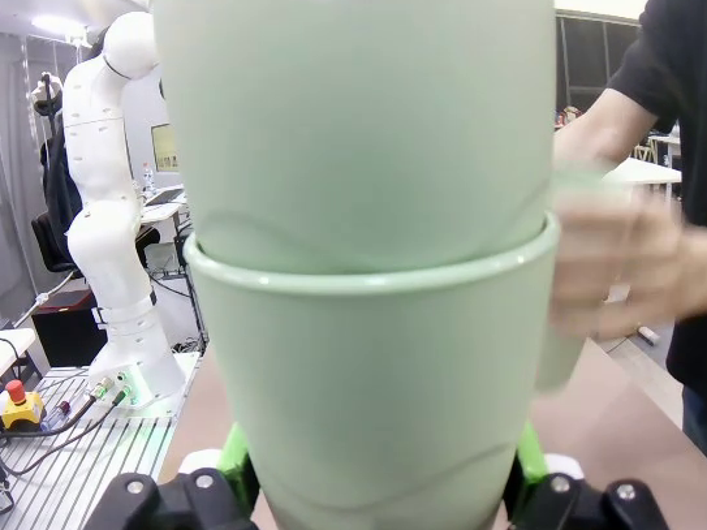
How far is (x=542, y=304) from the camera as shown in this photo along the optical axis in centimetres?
8.2

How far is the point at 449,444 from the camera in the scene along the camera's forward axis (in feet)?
0.27

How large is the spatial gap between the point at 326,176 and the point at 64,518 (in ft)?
2.53

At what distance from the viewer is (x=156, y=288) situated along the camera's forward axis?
91.07 inches

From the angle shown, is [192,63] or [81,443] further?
[81,443]

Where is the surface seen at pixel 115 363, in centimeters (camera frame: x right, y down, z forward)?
(-45.9, 18.9, 80.7)

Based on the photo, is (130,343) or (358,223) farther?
(130,343)

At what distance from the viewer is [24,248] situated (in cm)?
355.3

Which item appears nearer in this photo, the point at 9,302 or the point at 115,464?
the point at 115,464

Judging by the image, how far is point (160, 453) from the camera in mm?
704

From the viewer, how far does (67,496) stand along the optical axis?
1.947ft

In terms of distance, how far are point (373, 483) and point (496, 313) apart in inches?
1.61

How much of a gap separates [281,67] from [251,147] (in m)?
0.01

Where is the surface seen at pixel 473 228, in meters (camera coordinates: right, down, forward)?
(0.018, -0.005, 0.068)

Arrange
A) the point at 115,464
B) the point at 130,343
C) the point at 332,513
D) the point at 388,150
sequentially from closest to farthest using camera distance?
the point at 388,150 < the point at 332,513 < the point at 115,464 < the point at 130,343

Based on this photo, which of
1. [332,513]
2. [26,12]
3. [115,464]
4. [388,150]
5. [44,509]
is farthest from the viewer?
[26,12]

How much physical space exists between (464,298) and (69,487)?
81.9 cm

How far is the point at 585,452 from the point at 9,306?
170.21 inches

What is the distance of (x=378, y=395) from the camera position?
7.4 cm

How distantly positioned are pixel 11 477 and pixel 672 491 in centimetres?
99.1

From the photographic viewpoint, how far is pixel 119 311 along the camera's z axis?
77.8 centimetres

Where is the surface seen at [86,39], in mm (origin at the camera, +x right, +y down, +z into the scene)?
(-3030, -2576, 4282)

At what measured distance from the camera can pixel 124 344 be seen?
80.5cm
